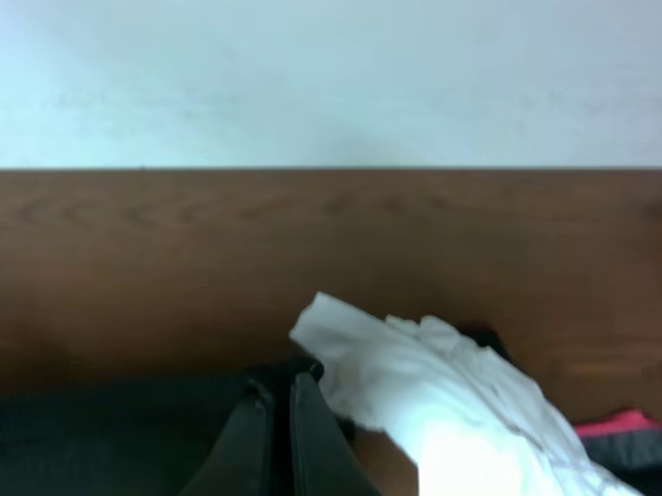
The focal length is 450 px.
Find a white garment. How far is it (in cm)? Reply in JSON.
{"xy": [428, 387], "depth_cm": 50.5}
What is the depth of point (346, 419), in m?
0.535
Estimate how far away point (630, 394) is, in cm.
52.5
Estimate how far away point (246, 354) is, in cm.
59.0
